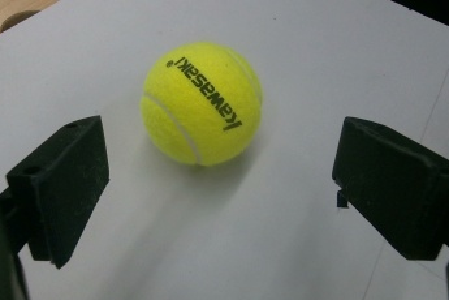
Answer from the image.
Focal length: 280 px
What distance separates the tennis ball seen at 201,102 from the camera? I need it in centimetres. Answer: 12.7 centimetres
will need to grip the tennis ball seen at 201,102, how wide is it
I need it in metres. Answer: 0.059 metres
